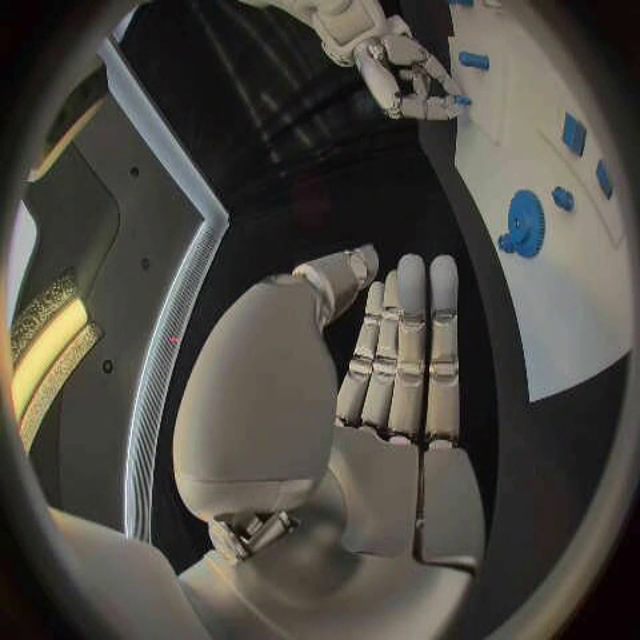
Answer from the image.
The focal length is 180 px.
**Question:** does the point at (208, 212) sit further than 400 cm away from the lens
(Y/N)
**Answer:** N

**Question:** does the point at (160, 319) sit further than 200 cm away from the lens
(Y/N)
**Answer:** N

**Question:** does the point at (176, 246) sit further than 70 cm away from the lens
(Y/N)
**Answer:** Y

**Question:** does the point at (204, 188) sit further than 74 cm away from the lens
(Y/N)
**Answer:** Y

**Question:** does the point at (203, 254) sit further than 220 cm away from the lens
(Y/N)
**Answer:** N

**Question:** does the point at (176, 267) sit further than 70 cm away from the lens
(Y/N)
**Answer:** Y

